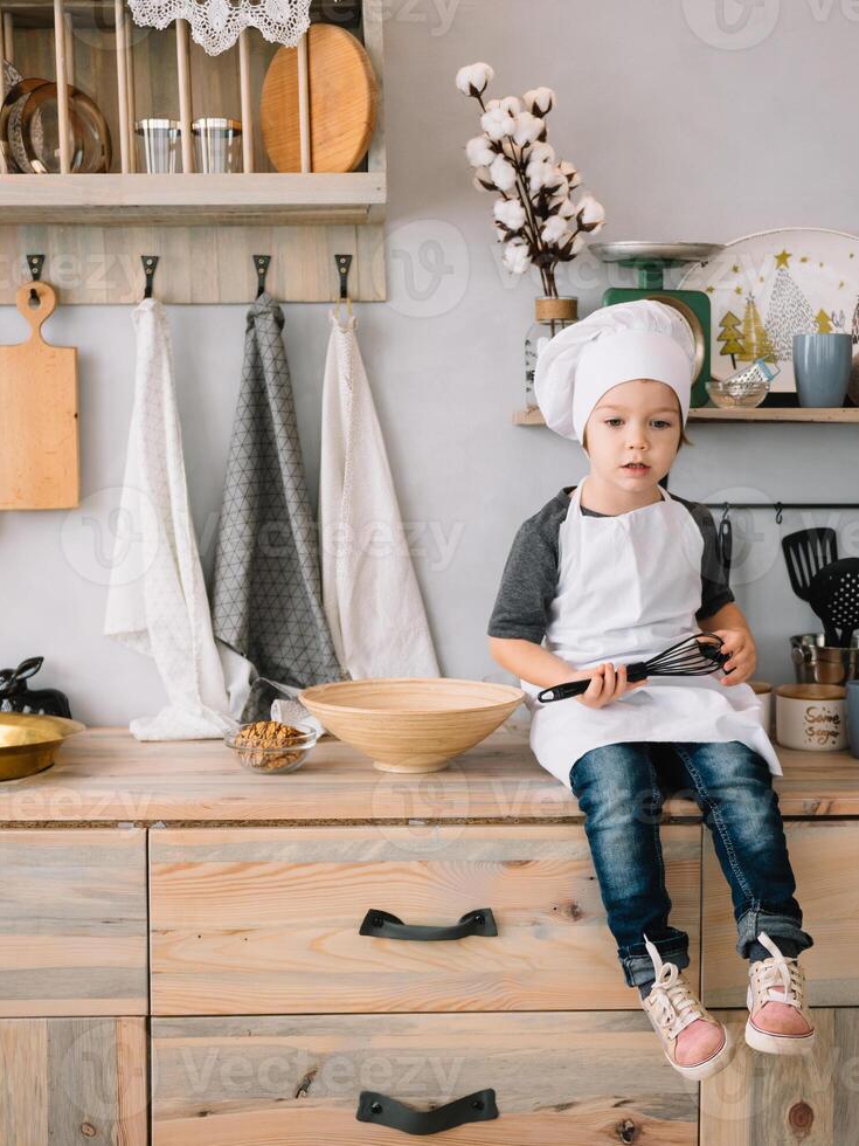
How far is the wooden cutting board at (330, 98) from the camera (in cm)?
181.8
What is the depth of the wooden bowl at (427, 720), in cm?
166.3
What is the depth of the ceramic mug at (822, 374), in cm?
187.2
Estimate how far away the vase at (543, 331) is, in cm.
192.2
